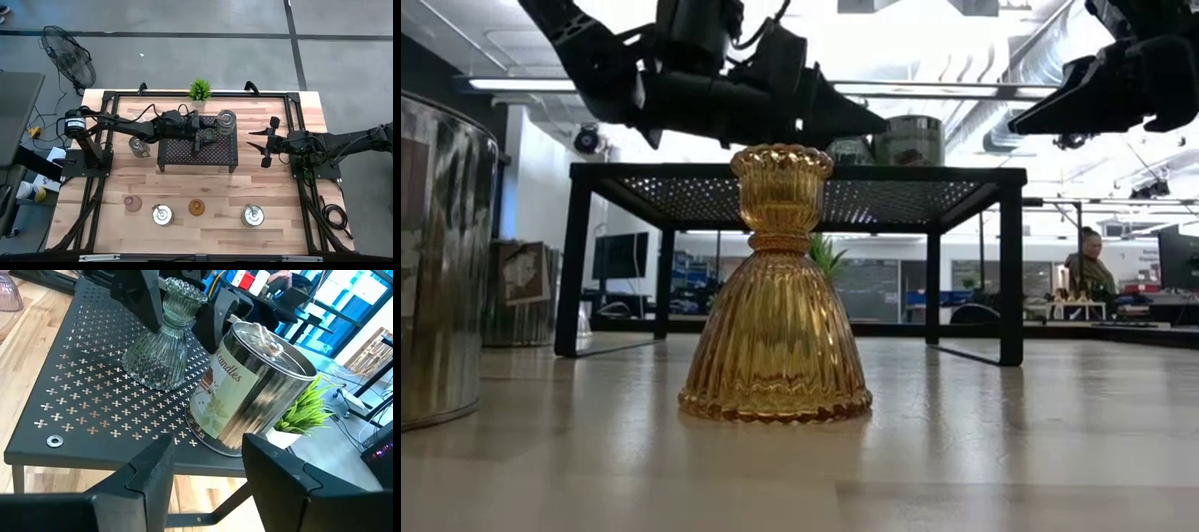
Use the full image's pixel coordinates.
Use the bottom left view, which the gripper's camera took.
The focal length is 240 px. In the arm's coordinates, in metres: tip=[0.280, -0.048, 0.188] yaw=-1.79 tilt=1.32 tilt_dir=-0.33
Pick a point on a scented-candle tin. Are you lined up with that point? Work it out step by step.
Scented-candle tin: pixel (244, 394)
Going straight down, the gripper lands at: (165, 511)
Offset right in the picture ≈ 0.033 m
Offset up in the picture ≈ 0.062 m
Picture right, in the arm's axes = (cos(yaw), sin(yaw)) = (cos(-1.79), sin(-1.79)) = (-0.217, -0.976)
Picture up, in the arm's axes = (-sin(yaw), cos(yaw)) = (0.976, -0.217)
Move = offset right × picture right + offset up × picture up = 0.033 × (-0.217, -0.976) + 0.062 × (0.976, -0.217) = (0.053, -0.046) m
Goal = tip + move = (0.280, -0.048) + (0.053, -0.046) = (0.333, -0.094) m
Distance to move = √(0.053² + (-0.046)²) = 0.070 m
Lined up (within 0.02 m)? 0.070 ≥ 0.02, so no
